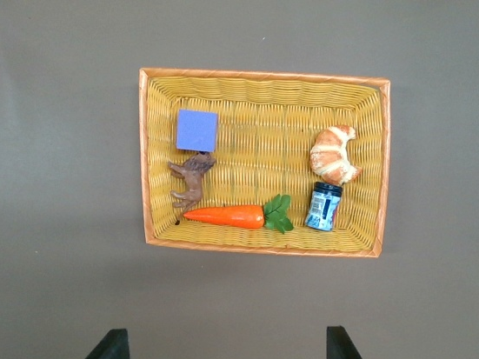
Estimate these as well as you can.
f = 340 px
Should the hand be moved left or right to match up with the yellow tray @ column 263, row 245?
Right for the yellow tray @ column 263, row 245.

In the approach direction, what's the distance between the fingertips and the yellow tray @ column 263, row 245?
39.8 cm or so.

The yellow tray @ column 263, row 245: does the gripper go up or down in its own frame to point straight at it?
Go down.

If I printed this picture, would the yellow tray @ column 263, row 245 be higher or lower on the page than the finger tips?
The yellow tray @ column 263, row 245 is higher in the picture.

